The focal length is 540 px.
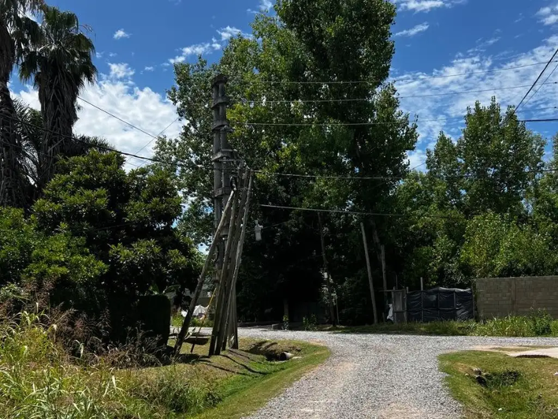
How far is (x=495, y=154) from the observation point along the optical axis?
1339 inches

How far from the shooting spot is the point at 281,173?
27.9 m

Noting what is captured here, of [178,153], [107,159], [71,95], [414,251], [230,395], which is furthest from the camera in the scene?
[178,153]

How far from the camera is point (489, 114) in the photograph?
3434cm

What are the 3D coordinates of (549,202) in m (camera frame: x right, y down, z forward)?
(17.63, -0.44, 35.00)

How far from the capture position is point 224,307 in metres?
15.3

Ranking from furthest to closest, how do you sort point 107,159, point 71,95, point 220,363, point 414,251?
point 414,251
point 71,95
point 107,159
point 220,363

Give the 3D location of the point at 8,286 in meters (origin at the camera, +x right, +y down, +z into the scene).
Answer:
(-5.62, 1.60, 11.15)

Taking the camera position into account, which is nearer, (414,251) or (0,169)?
(0,169)

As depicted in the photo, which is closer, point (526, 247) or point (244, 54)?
point (526, 247)

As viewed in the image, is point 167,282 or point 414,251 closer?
point 167,282

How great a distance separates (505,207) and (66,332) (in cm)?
3135

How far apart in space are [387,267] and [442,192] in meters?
12.2

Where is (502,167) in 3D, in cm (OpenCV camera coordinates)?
(1424, -269, 3419)

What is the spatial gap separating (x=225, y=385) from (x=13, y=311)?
450 centimetres

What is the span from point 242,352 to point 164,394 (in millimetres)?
7633

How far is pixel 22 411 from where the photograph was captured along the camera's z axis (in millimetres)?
5781

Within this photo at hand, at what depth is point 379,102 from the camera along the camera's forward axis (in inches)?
1021

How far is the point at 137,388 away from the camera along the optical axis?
8336 mm

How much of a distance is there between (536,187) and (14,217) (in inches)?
1385

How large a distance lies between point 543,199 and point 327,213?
49.7ft

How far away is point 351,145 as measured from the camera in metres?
25.6

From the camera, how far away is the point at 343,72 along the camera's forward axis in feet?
83.2
